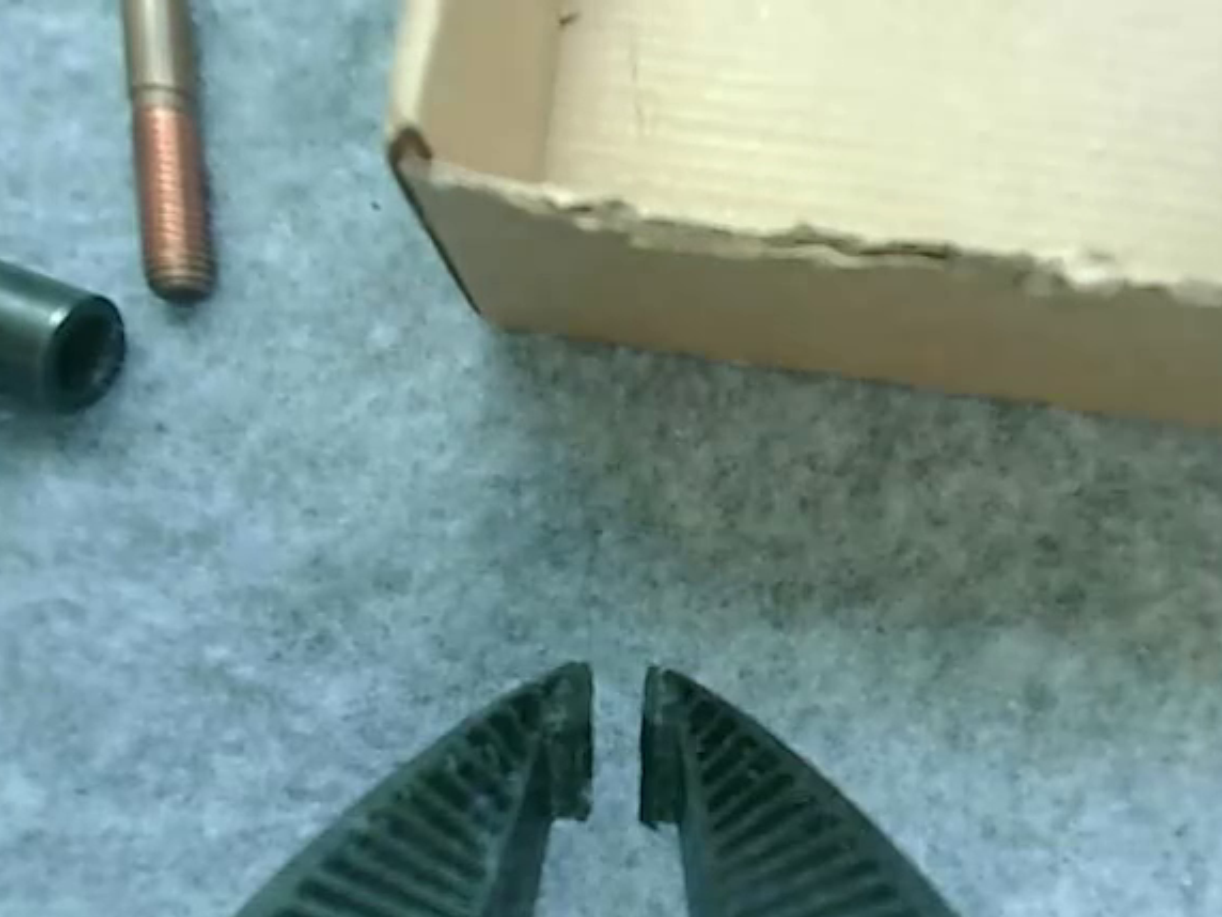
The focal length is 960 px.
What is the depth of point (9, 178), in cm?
15.0
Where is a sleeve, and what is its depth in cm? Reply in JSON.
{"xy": [28, 325], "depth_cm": 13.2}
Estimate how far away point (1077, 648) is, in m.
0.140
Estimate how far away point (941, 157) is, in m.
0.151
